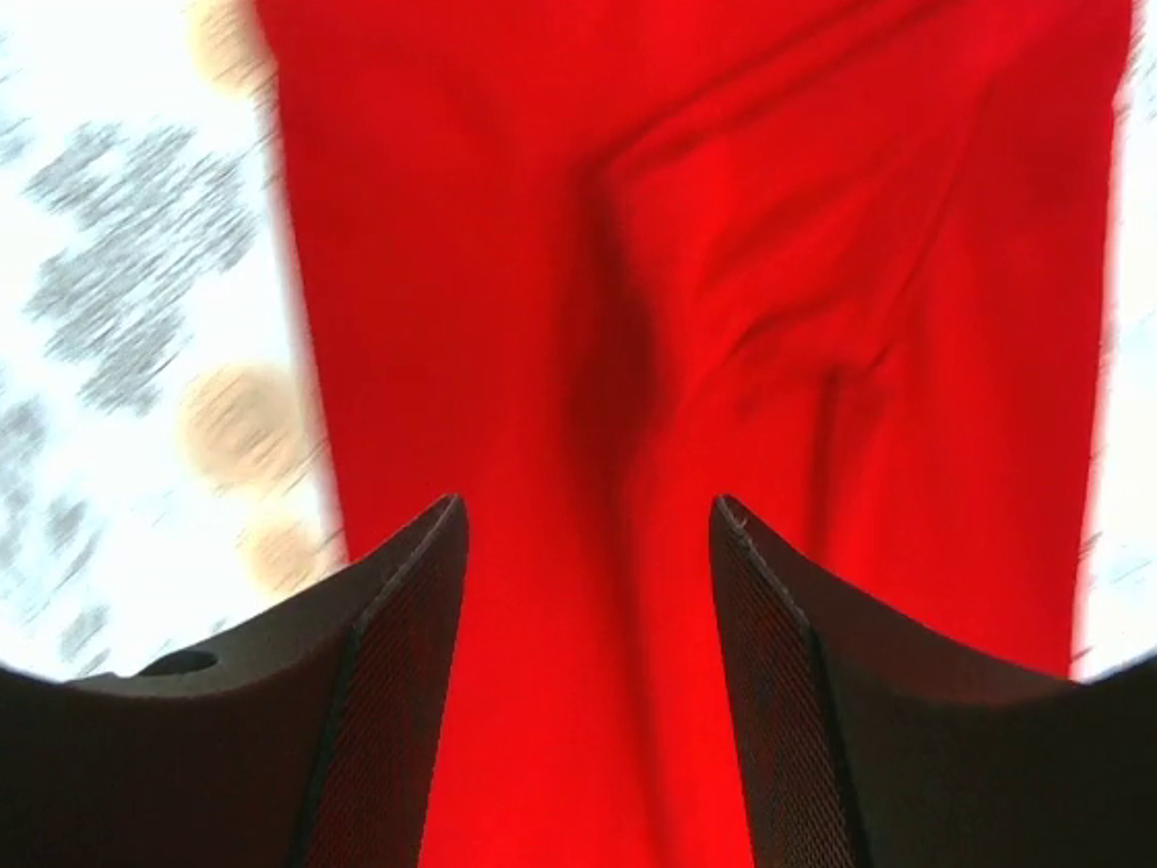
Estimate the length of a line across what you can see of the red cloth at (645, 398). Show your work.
True size ≈ 22.9 cm
Edges: (323, 398), (1093, 398)
Size in pixels = 1093 - 323 = 770 px
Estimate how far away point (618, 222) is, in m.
0.21
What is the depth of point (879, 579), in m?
0.25
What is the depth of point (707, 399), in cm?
23.4
